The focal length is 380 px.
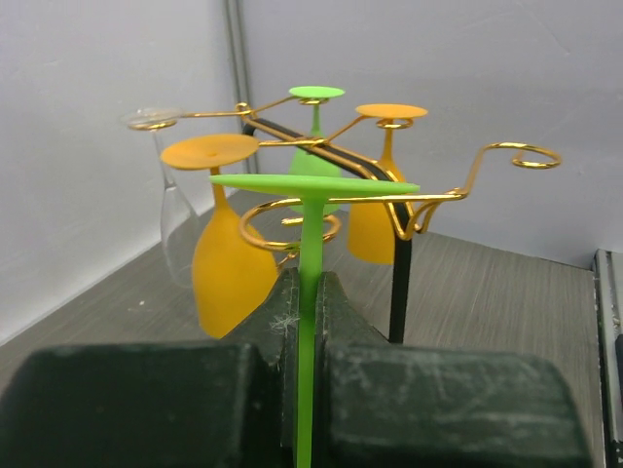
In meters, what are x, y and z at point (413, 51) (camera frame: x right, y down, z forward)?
(0.172, -0.312, 0.641)

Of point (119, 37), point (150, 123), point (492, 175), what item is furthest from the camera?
point (492, 175)

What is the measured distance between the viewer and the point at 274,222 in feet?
2.507

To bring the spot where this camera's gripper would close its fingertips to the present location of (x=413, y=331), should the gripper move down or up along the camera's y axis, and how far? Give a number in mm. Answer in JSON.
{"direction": "down", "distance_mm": 111}

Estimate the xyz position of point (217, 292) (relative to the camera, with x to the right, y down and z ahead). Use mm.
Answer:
(-80, 48, 324)

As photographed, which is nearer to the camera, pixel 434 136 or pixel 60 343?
pixel 60 343

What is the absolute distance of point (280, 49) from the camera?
0.758m

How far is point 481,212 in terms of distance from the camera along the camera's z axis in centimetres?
71.4

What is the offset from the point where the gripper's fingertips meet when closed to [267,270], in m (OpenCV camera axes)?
(-0.037, 0.013, 0.187)

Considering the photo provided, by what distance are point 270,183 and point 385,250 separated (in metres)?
0.334

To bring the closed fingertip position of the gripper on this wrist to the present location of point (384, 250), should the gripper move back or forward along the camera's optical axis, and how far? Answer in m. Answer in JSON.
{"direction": "forward", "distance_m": 0.285}

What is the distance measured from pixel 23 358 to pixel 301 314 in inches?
21.79

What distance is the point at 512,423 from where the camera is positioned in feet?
0.098

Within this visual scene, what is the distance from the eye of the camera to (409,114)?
389 mm

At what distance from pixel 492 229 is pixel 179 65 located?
0.658m

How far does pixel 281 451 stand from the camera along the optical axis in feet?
0.234

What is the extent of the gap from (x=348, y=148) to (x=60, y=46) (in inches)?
20.01

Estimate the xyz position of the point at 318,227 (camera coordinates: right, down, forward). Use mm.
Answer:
(2, -3, 125)

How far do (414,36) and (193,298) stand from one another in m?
0.555

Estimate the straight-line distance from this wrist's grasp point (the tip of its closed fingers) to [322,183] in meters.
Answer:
0.049

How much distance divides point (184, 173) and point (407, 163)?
444 mm

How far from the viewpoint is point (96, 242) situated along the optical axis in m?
0.638

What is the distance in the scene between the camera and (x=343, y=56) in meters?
0.703

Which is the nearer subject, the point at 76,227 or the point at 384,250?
the point at 384,250

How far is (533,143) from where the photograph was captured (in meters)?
0.616

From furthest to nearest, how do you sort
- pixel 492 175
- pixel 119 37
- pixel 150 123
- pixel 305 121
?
pixel 305 121 → pixel 492 175 → pixel 119 37 → pixel 150 123

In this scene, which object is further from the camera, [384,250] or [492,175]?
[492,175]
